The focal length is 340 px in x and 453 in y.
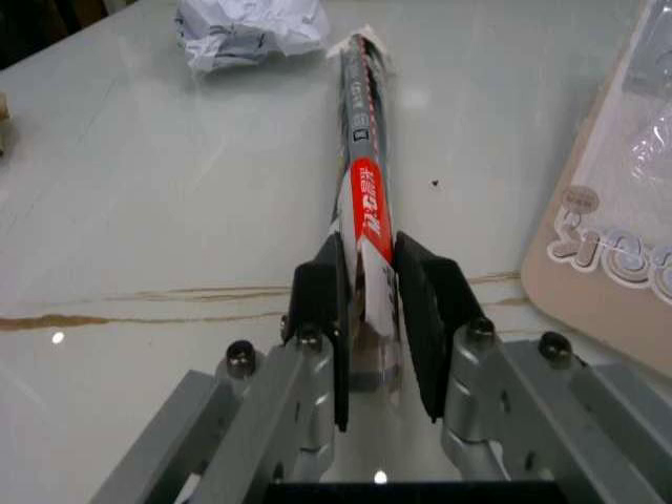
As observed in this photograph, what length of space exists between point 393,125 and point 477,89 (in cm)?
6.6

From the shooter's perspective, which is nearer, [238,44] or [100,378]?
[100,378]

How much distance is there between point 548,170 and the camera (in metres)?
0.177

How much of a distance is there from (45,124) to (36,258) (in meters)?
0.132

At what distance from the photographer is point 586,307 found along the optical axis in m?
0.124

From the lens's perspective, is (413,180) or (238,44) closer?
(413,180)

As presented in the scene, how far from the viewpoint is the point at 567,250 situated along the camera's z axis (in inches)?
5.37

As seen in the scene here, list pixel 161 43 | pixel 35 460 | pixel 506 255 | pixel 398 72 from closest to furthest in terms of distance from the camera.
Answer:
pixel 35 460 → pixel 506 255 → pixel 398 72 → pixel 161 43

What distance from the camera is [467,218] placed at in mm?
162

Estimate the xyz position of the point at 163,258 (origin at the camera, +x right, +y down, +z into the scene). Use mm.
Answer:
(-83, 2, 164)

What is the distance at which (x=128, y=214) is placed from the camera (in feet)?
0.608

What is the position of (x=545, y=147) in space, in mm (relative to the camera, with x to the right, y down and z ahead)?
(117, -44, 188)

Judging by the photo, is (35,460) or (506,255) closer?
(35,460)

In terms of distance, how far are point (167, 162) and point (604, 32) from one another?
334 millimetres

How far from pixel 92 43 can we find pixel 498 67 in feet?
1.285

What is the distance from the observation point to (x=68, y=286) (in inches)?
6.20

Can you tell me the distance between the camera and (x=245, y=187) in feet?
0.627

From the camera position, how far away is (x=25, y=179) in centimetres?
21.3

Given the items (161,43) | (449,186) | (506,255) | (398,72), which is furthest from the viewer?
(161,43)

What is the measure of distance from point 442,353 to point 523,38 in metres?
0.272

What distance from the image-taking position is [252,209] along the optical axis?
0.180m

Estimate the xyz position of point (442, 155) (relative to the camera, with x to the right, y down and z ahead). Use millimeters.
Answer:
(61, -42, 193)

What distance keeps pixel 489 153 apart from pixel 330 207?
0.305ft
